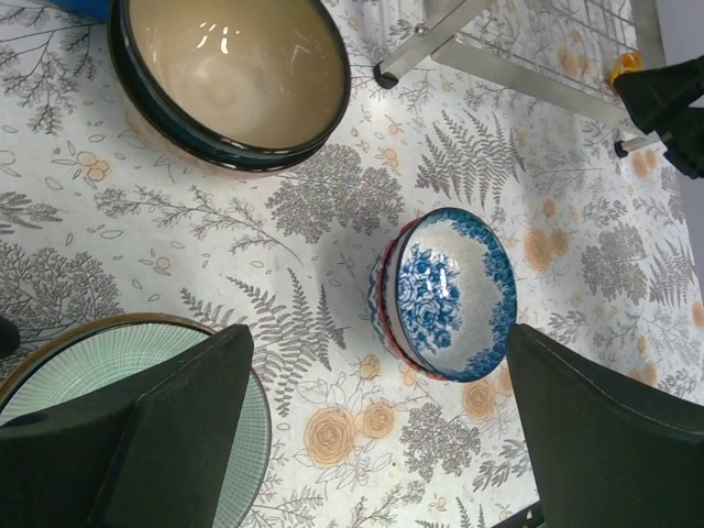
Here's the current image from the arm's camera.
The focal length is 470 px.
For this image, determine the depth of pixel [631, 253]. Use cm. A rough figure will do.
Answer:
58 cm
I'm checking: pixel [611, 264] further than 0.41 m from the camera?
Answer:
yes
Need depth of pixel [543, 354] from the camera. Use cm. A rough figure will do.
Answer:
11 cm
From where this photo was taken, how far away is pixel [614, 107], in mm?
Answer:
486 mm
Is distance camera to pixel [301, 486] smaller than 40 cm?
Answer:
yes
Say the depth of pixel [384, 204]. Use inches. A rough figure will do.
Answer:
15 in
